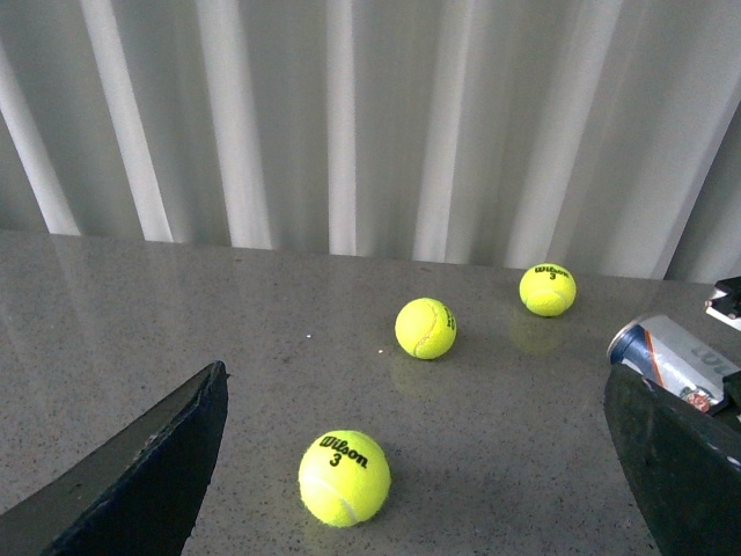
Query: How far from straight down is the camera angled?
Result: around 60°
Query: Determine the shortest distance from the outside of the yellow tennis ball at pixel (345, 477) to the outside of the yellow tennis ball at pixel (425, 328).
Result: around 0.153 metres
